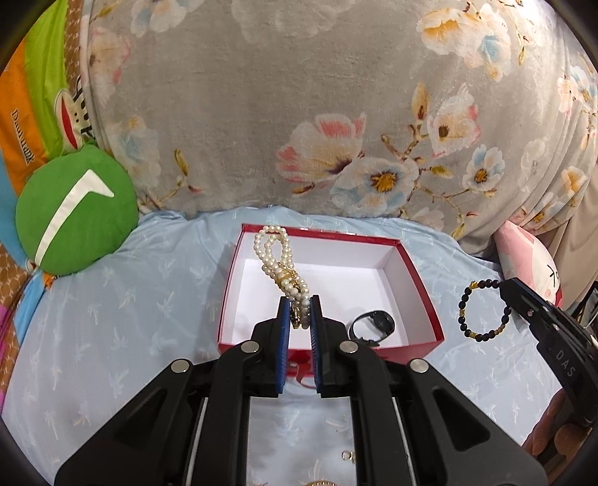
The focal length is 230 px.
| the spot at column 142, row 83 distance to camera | 29.5 centimetres |
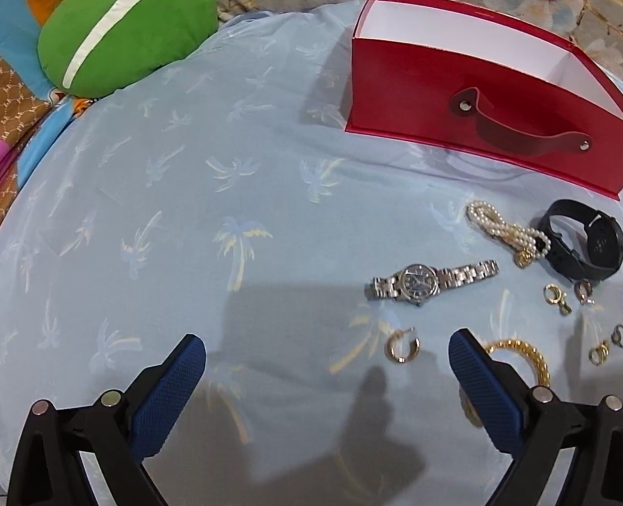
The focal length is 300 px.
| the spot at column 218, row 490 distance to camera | 13.2 centimetres |
